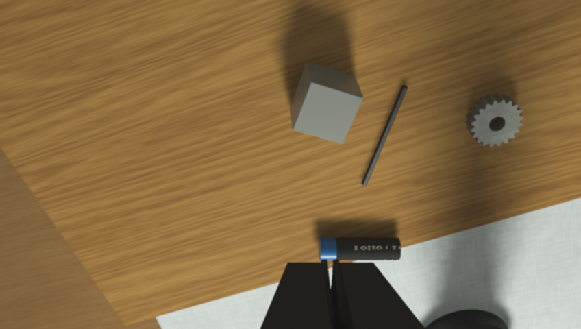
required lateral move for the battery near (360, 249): right
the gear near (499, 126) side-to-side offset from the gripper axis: right: 15 centimeters
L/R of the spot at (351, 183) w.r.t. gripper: right
